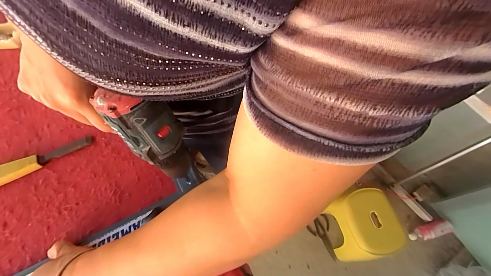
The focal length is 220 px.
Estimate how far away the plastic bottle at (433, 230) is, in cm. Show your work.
Edges: (409, 238), (451, 223)
True size: about 22.3 cm
Size in pixels = sqrt((451 - 409)^2 + (238 - 223)^2) = 45 px
Distance from the camera = focal length * true size / size in pixels = 220 * 22.3 / 45 = 109.0 cm
